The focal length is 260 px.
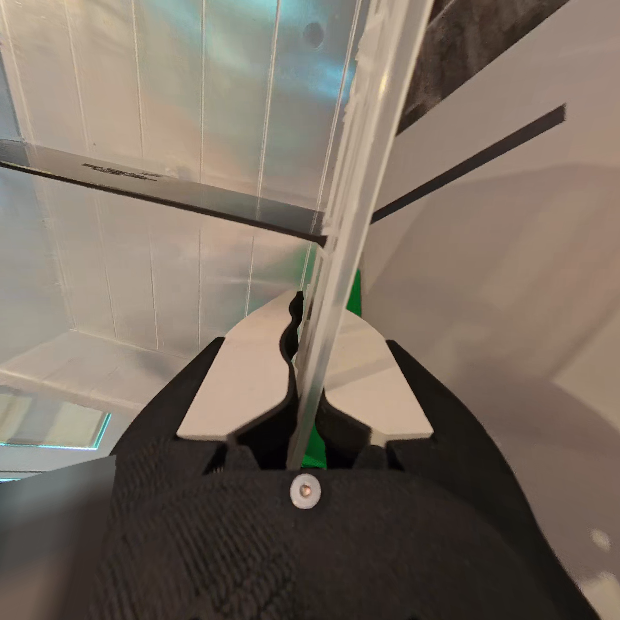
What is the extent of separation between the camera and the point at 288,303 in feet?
0.379

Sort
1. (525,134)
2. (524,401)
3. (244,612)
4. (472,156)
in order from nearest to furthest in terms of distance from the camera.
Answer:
1. (244,612)
2. (524,401)
3. (525,134)
4. (472,156)

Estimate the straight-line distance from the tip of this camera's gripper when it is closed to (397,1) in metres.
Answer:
0.111

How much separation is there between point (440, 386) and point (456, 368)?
0.705 feet

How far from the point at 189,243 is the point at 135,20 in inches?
4.25

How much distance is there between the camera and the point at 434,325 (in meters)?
0.293

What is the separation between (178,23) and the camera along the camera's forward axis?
0.419 feet

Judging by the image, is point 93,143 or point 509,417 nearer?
point 93,143

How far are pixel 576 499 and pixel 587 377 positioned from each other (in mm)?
82

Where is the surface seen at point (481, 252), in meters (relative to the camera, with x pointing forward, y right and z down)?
(0.280, 0.185, -0.062)

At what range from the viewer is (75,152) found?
15.1 centimetres

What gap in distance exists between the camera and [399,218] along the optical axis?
0.397m

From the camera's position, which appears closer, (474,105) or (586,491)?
(586,491)

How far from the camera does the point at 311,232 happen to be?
92mm

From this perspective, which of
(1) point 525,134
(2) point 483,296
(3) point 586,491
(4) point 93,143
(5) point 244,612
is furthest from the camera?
(1) point 525,134

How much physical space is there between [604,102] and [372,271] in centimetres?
27.3

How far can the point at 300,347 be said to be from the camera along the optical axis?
0.105 metres

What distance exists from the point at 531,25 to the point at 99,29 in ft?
6.443

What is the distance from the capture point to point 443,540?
0.044 m

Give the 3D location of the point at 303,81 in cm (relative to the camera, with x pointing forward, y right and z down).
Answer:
(13.2, -0.3, -11.6)

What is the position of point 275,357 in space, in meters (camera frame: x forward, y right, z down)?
(0.087, -0.011, 0.016)

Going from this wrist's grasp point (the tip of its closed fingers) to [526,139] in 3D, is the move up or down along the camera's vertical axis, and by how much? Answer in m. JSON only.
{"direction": "up", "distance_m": 0.181}

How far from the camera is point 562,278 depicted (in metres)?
0.219

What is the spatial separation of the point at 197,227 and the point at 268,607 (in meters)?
0.175

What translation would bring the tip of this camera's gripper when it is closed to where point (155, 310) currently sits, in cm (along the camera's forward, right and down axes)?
(5.0, -11.5, 0.7)

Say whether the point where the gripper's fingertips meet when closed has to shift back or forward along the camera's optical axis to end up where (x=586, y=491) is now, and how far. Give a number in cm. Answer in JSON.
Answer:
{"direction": "forward", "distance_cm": 2.6}

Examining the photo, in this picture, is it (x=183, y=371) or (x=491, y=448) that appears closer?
(x=491, y=448)
